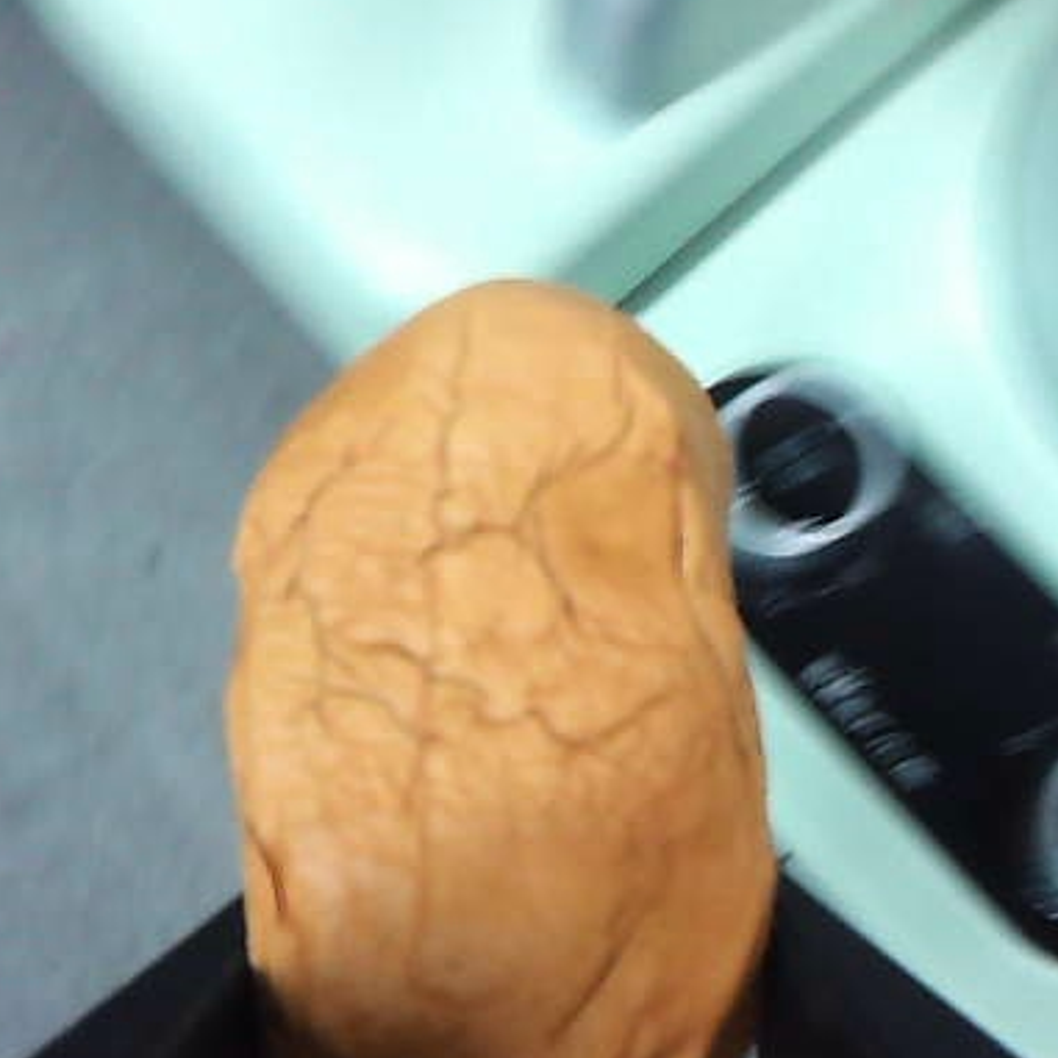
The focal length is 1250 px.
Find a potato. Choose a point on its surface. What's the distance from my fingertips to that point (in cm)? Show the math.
Where the fingertips would meet: at (521, 918), depth: about 12.3 cm
Potato: at (492, 762), depth: about 9.7 cm
Forward = object depth - fingertip depth = 9.7 - 12.3 = -2.6 cm
Right of the fingertips: about -0.2 cm
Down from the fingertips: about -1.8 cm
Total distance = sqrt(forward^2 + right^2 + down^2) = sqrt((-2.6)^2 + (-0.2)^2 + (-1.8)^2) = 3.2 cm
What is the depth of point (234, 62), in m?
0.231
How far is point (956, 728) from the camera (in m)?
0.229
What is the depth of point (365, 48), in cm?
22.8
